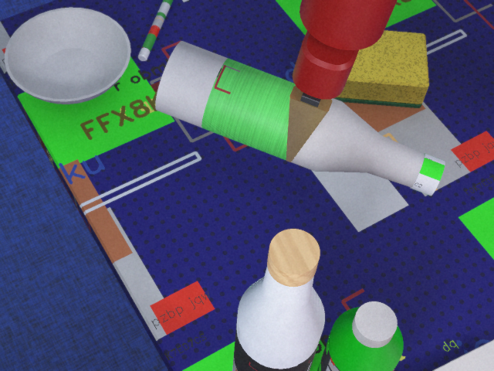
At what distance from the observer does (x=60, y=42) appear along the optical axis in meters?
0.837

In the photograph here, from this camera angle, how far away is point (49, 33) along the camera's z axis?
2.728 feet

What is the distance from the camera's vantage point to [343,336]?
0.579 metres

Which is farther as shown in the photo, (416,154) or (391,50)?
(391,50)

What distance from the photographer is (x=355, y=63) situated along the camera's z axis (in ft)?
2.631

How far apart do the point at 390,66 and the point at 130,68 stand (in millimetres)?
269

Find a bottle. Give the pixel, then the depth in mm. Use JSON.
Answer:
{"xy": [282, 309], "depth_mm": 498}

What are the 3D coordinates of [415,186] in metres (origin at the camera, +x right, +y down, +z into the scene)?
(0.133, 0.001, 0.627)

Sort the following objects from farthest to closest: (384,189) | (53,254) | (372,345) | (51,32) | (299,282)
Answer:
(53,254), (51,32), (384,189), (372,345), (299,282)

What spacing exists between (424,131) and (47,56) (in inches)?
15.70

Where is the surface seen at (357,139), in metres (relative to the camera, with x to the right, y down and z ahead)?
(0.086, -0.036, 0.616)

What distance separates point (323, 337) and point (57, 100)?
1.105 feet

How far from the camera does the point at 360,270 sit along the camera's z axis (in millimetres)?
718

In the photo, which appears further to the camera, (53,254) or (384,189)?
(53,254)

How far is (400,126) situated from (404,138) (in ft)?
0.051

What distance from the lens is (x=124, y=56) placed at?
807 mm

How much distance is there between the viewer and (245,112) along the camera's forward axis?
0.614m

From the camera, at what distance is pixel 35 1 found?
1.962 meters
